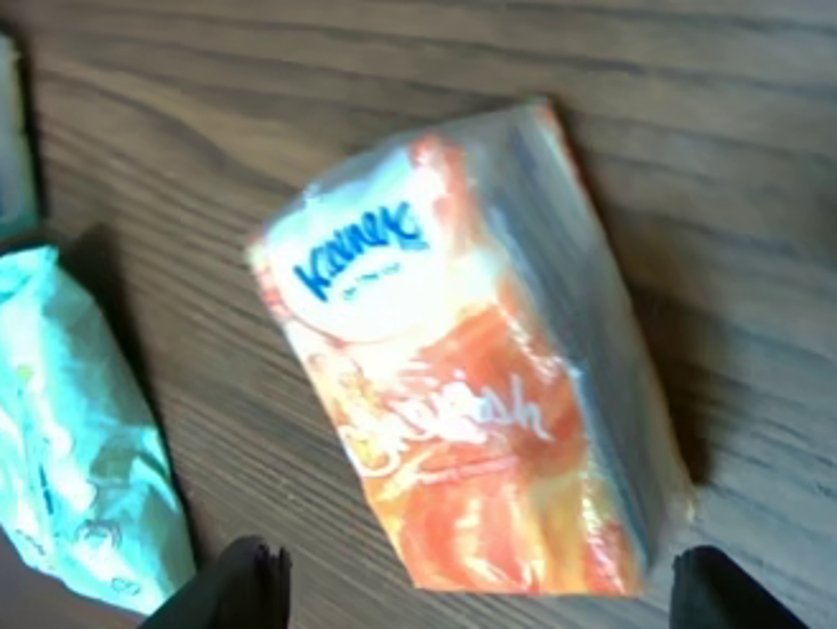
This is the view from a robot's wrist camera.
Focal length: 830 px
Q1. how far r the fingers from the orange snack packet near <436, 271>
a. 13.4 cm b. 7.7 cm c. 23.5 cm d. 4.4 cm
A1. d

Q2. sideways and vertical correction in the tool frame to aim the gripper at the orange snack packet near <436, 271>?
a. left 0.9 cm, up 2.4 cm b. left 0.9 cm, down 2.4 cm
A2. a

